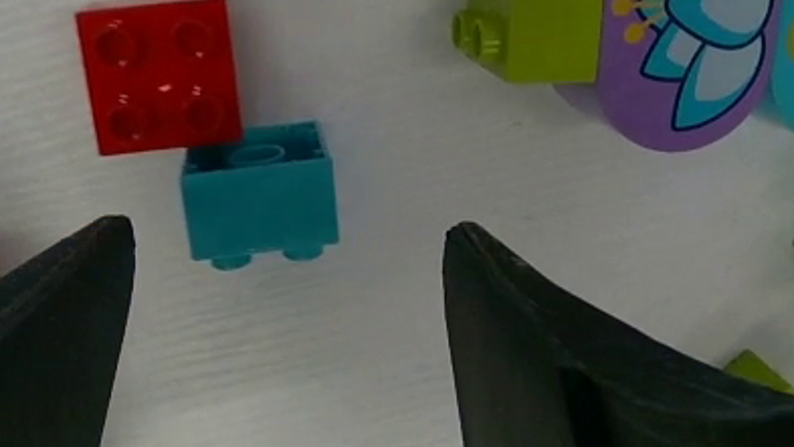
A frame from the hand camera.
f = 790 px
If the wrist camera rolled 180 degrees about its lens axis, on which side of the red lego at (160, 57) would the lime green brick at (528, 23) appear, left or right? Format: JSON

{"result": "left"}

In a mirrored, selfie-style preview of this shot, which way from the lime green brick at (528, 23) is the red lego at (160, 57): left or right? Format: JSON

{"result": "right"}

